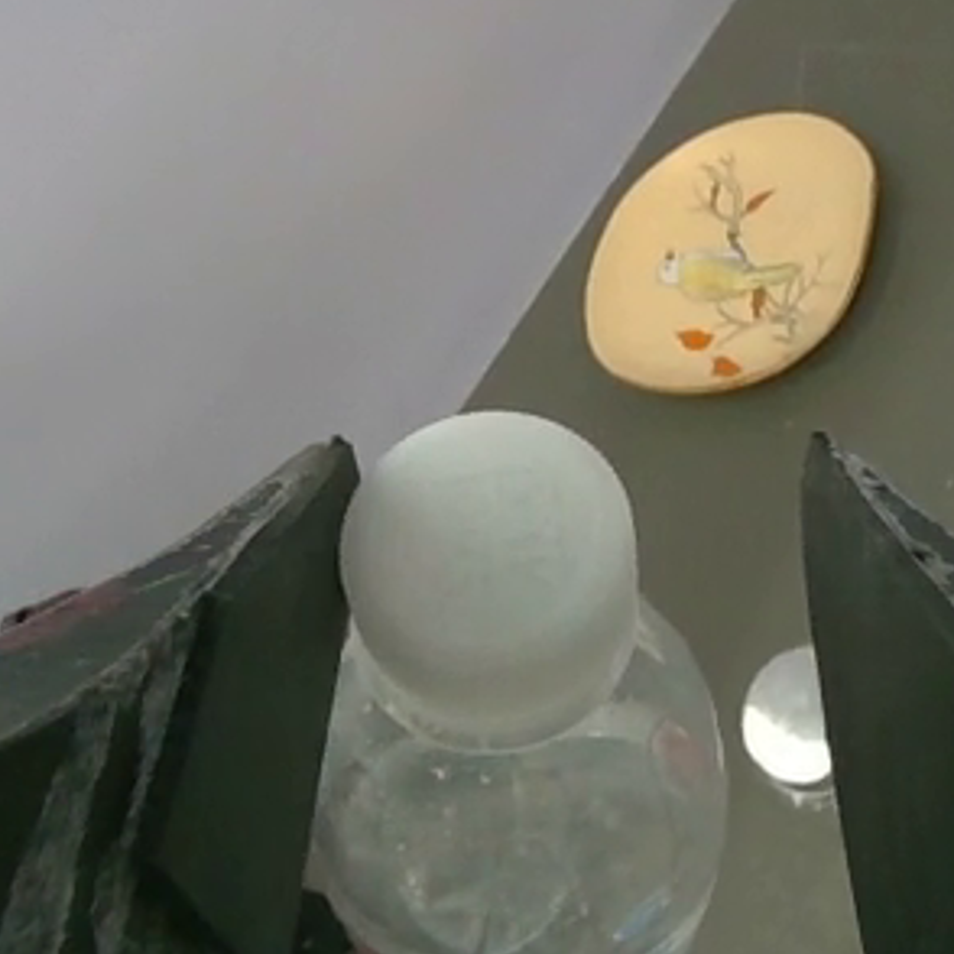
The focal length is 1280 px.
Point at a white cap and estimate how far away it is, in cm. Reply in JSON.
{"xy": [488, 543], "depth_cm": 13.0}
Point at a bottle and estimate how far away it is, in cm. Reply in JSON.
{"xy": [524, 790], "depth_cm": 18.2}
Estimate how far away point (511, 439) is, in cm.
13.7
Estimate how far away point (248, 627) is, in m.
0.101
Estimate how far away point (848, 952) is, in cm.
54.2
